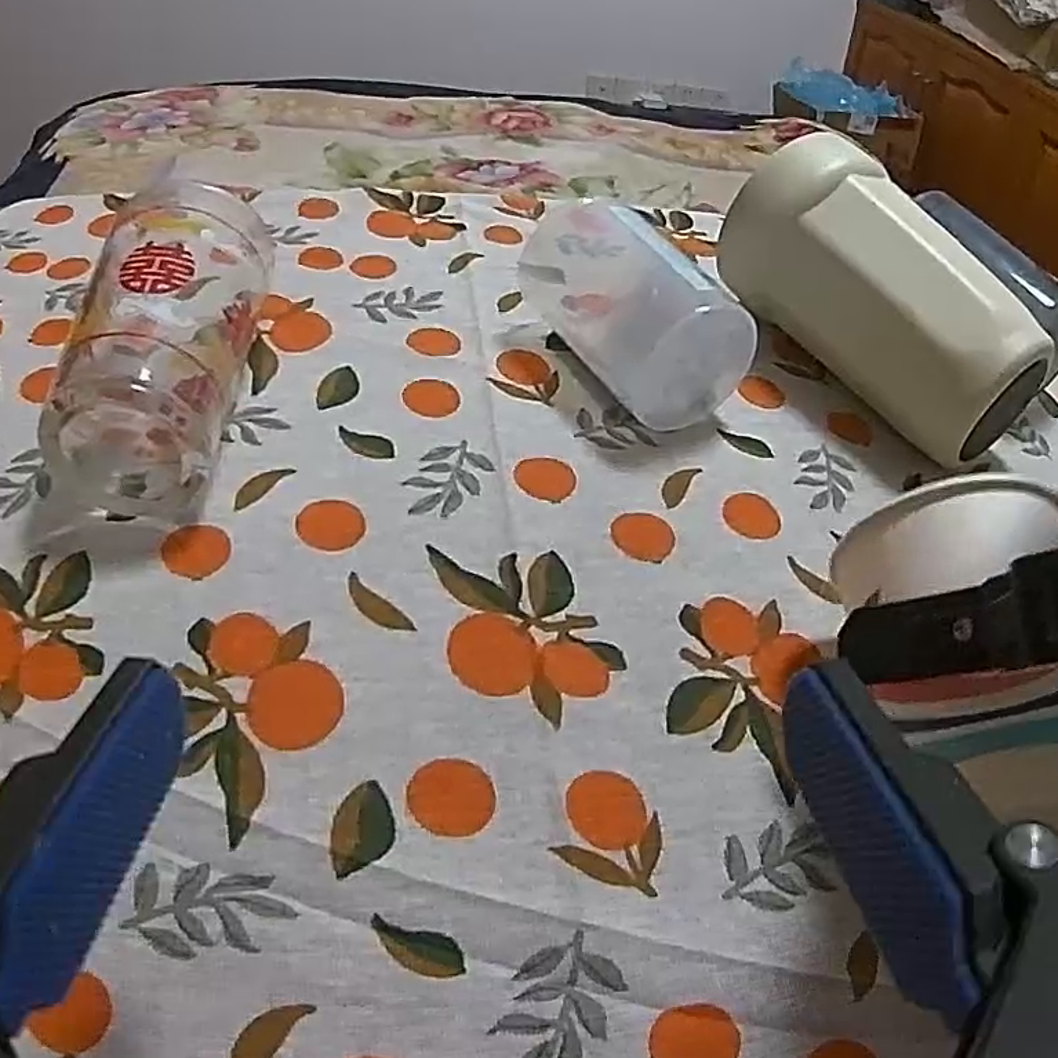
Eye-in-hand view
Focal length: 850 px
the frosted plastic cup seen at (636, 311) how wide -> Approximately 0.052 metres
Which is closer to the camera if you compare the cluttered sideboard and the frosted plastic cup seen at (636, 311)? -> The frosted plastic cup
